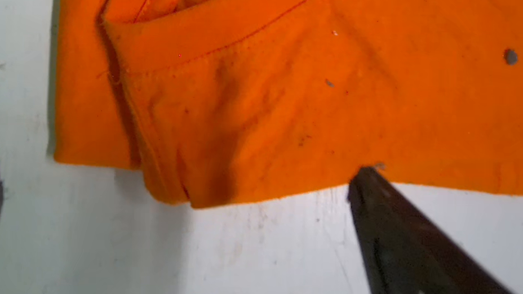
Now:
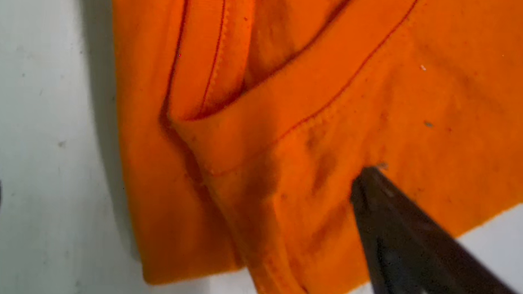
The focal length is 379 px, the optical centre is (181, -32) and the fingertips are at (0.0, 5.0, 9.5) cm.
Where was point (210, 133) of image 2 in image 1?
[133, 36]
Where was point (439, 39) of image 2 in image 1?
[354, 11]
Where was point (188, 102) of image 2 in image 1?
[123, 12]
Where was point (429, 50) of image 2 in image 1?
[344, 19]
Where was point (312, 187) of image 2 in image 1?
[214, 108]
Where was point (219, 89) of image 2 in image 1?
[152, 9]
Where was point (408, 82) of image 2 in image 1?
[318, 41]
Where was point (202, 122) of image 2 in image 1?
[128, 25]
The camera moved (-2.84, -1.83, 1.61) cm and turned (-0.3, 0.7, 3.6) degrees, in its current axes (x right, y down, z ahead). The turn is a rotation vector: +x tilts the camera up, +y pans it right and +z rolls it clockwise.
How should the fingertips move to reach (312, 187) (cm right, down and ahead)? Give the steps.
Same point in image 1: (214, 108)
Lens distortion: small
Corrected for the turn = (214, 108) rotated by (0.3, -0.7, -3.6) degrees = (218, 103)
Disparity in x = 218 - 312 = -94 px
Pixels from centre = 218 - 181 = 37 px
Depth = (focal length * move right - pixels from centre * move ahead) / disparity = (379 * (-2.84) - 37 * 1.61) / (-94) = (-1076.36 - 59.57) / (-94) = -1135.93 / (-94) = 12.1 cm
Right of the camera: about 4.2 cm
Down from the camera: about 6.6 cm
Offset = (right, down, depth) - fingertips = (4.2, 6.6, 12.1) - (0.0, 5.0, 9.5) = (4.2, 1.6, 2.6) cm
Between the fingers? no
